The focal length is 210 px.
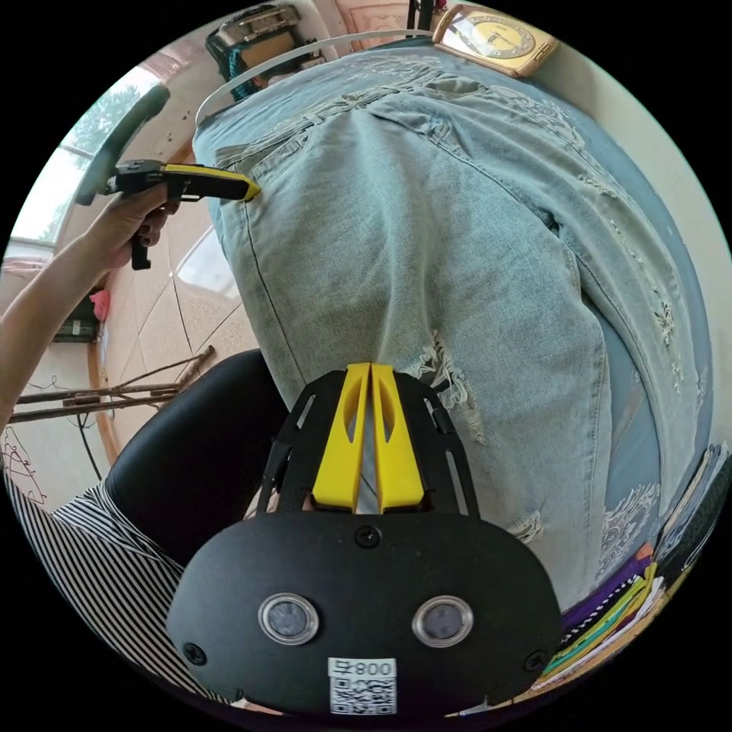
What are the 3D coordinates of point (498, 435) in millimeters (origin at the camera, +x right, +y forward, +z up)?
(139, 204, -68)

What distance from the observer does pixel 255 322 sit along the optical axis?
0.239 m

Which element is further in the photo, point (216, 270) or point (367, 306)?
point (216, 270)

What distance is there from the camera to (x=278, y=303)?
0.768 feet

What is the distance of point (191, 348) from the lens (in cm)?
105.6

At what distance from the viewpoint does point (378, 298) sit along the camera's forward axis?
214mm

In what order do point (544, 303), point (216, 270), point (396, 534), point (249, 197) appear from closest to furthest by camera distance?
1. point (396, 534)
2. point (544, 303)
3. point (249, 197)
4. point (216, 270)

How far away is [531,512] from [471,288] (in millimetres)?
291

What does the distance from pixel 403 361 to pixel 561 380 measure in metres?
0.178

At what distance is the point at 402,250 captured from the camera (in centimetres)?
19.1

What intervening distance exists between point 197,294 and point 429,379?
1512 mm

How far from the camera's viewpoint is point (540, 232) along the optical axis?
0.537ft

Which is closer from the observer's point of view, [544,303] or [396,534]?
[396,534]

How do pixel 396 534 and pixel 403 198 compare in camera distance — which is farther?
pixel 403 198

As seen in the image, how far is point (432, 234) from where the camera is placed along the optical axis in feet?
0.667

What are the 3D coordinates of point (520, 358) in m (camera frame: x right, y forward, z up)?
(0.158, 0.194, 0.015)

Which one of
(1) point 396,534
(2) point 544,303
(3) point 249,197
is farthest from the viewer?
(3) point 249,197

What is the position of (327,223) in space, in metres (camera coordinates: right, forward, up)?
(-0.052, 0.226, 0.185)

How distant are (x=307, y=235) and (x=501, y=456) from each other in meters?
0.344

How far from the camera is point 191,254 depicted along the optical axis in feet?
3.508

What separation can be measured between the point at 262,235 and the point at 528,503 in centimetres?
49.5

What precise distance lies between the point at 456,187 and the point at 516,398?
0.269 metres

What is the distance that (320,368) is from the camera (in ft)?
0.752
